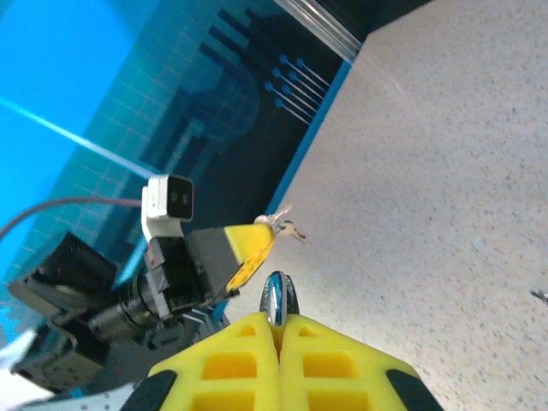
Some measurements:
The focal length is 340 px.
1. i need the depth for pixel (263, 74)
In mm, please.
~762 mm
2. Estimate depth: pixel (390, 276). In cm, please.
~39 cm
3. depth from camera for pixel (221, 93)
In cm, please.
~73 cm
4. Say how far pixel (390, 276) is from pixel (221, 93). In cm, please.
~54 cm
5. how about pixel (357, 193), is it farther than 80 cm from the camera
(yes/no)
No
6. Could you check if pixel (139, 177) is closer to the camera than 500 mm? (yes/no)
No
